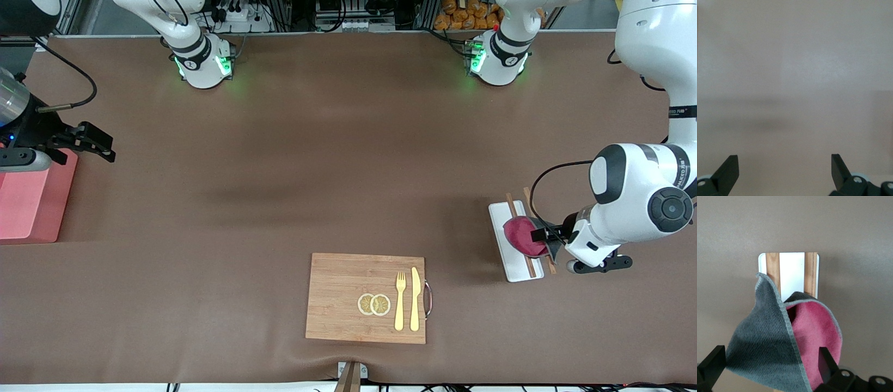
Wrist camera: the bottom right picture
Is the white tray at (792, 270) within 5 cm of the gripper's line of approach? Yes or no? No.
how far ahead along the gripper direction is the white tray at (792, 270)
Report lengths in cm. Approx. 12.0 cm.
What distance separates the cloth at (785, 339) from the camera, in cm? Approx. 13.8 cm.
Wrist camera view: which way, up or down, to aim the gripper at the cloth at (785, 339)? Up.
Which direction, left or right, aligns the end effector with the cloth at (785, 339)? Right.
